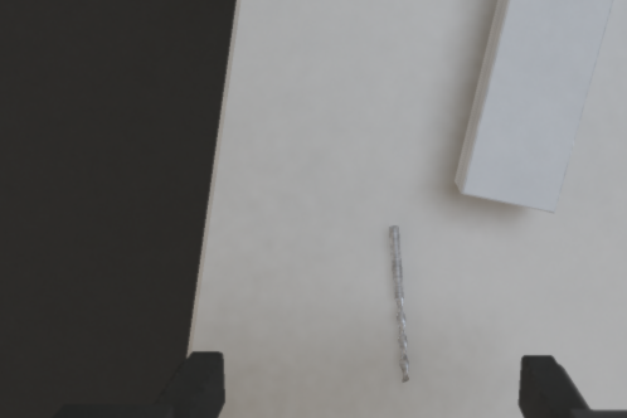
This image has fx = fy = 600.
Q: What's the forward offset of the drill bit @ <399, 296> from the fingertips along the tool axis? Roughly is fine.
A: 0.06m
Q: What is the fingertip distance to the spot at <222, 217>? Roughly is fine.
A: 0.08m
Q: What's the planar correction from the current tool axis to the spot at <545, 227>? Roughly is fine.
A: right: 0.06m / up: 0.02m
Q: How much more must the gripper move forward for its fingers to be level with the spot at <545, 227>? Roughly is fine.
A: 0.06m
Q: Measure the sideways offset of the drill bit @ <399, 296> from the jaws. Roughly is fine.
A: right: 0.01m
